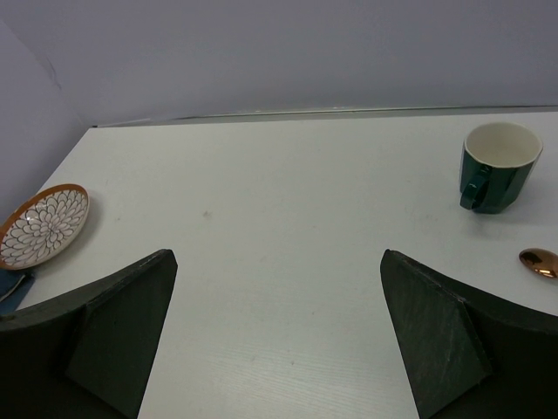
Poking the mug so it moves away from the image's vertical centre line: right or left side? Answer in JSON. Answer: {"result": "left"}
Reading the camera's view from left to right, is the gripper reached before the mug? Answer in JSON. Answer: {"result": "yes"}
